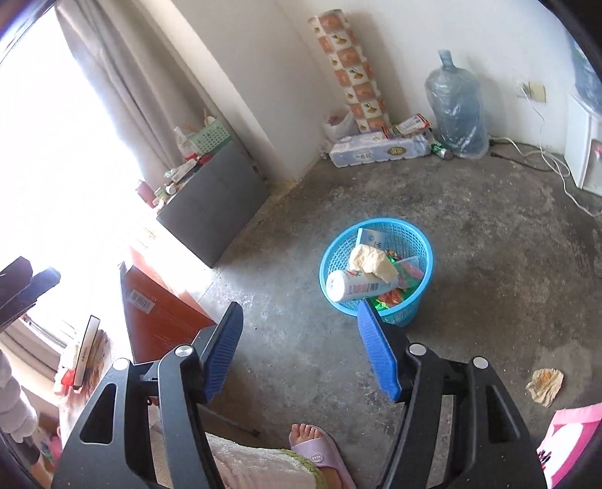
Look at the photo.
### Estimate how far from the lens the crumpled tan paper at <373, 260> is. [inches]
17.8 in.

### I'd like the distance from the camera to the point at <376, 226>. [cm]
53.4 cm.

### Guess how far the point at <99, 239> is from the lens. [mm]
1606 mm.

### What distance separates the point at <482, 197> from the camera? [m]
0.630 m.

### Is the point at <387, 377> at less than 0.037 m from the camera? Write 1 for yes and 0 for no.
0

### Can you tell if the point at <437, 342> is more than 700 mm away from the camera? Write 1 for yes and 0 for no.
0

